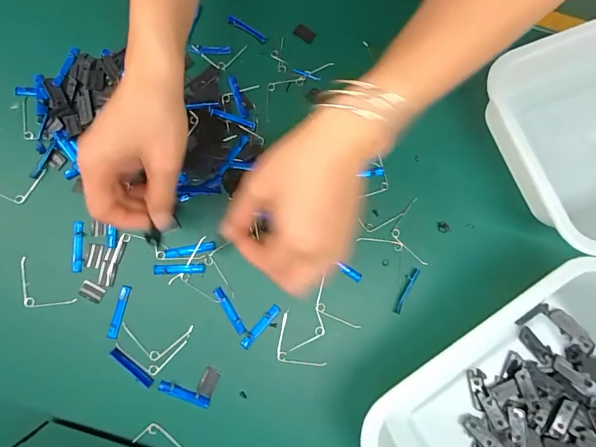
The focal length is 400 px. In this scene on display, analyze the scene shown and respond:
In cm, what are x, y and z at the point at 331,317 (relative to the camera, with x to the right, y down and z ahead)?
(2.8, 8.2, 37.3)

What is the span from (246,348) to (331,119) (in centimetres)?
21.7

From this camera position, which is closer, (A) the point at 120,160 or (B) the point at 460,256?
(A) the point at 120,160

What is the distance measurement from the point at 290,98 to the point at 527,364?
32.2cm

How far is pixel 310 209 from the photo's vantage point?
25.7 cm

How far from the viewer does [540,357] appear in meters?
0.382

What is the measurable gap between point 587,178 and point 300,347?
0.325 meters

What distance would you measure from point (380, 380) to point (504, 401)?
0.108 m

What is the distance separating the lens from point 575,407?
37.2 centimetres

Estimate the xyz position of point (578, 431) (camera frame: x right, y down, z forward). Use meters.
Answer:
(0.230, 0.168, 0.369)

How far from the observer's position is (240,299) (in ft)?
1.205

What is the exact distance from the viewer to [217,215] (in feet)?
1.214

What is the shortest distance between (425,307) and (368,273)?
57 mm

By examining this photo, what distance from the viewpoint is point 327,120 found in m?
0.253

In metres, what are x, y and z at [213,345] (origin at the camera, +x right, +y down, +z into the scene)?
(-0.076, 0.105, 0.365)

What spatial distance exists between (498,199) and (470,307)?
105 millimetres

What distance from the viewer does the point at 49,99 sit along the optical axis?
357mm

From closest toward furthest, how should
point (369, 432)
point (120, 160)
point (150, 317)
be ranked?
point (120, 160), point (369, 432), point (150, 317)

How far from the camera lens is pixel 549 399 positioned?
0.372 metres

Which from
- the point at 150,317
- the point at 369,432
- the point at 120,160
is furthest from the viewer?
the point at 150,317

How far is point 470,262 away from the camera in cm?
38.1

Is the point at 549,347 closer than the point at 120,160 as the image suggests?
No

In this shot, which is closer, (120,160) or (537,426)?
(120,160)
